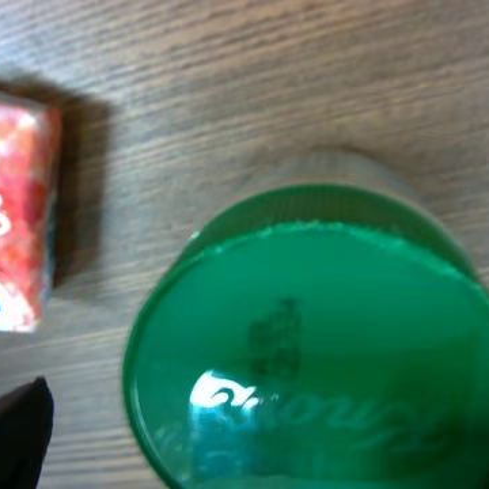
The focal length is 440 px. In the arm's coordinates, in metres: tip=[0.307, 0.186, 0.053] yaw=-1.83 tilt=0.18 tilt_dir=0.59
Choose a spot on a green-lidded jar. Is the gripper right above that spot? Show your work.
Green-lidded jar: at (325, 367)
Spot straight below the gripper: (289, 286)
Offset right in the picture ≈ 0.013 m
Offset up in the picture ≈ 0.022 m, ignoring height (the point only appears below the landing spot because of the viewpoint)
Picture right, in the arm's axes = (cos(yaw), sin(yaw)) = (cos(-1.83), sin(-1.83)) = (-0.256, -0.967)
Picture up, in the arm's axes = (-sin(yaw), cos(yaw)) = (0.967, -0.256)
Move = offset right * picture right + offset up * picture up = 0.013 * (-0.256, -0.967) + 0.022 * (0.967, -0.256) = (0.018, -0.018) m
Target = tip + move = (0.307, 0.186) + (0.018, -0.018) = (0.325, 0.168) m
Length of the move = sqrt(0.018^2 + (-0.018)^2) = 0.025 m
Lined up (within 0.02 m)? 0.025 >= 0.02, so no
